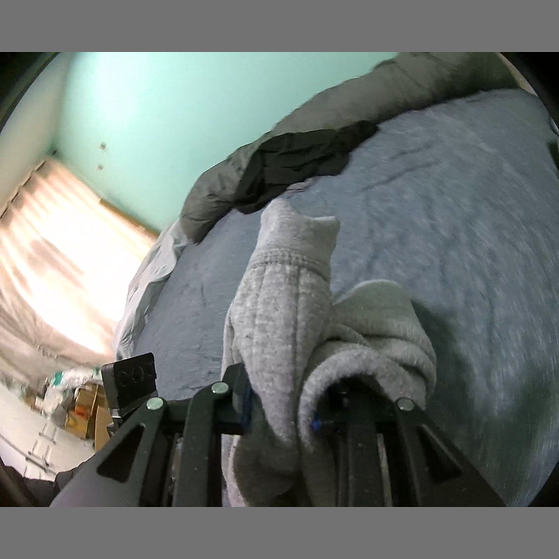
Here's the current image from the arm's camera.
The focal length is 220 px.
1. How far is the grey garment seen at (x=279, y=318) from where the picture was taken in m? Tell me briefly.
The camera is 0.087 m from the grey garment seen at (x=279, y=318).
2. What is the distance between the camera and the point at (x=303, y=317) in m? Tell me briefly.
Around 0.088 m.
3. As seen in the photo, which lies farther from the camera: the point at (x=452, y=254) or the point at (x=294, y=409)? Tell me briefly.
The point at (x=452, y=254) is deeper.
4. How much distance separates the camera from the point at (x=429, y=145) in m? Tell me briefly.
Looks like 0.268 m.
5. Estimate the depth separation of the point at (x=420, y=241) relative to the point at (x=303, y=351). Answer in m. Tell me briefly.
Around 0.132 m deeper.
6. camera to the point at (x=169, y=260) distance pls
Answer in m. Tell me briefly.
Depth: 1.173 m.
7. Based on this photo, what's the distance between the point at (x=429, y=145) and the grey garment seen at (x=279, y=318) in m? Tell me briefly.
Straight line: 0.453 m.
